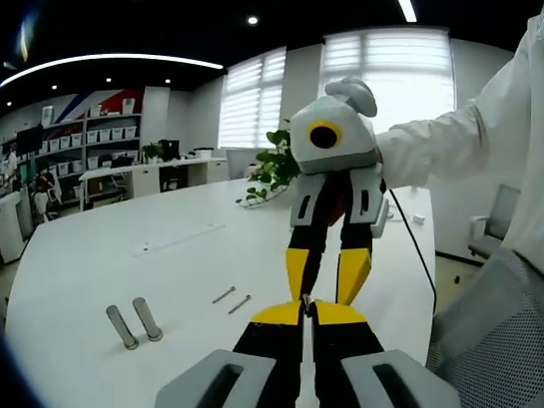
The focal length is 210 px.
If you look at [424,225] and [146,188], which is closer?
[424,225]

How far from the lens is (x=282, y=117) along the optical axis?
117.23 inches

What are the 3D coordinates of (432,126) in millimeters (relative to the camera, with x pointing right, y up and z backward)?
(224, 116, -224)

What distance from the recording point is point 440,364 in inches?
6.33

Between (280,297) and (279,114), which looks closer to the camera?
(280,297)

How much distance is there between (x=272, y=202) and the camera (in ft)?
2.972

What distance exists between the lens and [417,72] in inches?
65.54

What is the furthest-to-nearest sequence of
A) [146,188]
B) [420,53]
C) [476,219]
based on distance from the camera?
[146,188]
[420,53]
[476,219]

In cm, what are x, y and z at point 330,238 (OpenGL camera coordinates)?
(16.0, -9.6, -56.0)

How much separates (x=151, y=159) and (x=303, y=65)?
2.663 metres

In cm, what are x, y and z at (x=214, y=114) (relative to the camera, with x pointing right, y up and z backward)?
(-131.7, 194.5, -425.1)

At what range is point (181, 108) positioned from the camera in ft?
15.908

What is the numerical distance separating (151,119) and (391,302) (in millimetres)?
5582

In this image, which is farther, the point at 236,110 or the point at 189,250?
the point at 236,110

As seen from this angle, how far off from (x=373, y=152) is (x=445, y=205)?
7.828ft

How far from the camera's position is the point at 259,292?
34.2 centimetres

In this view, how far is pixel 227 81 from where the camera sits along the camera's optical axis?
389.7 centimetres

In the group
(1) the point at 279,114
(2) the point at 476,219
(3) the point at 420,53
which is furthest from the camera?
(1) the point at 279,114

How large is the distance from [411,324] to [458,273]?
2.128 meters

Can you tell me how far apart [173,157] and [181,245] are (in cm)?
335.9

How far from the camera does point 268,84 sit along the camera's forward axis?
3.187 m

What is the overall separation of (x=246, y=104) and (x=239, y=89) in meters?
0.442

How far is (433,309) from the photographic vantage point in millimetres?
259
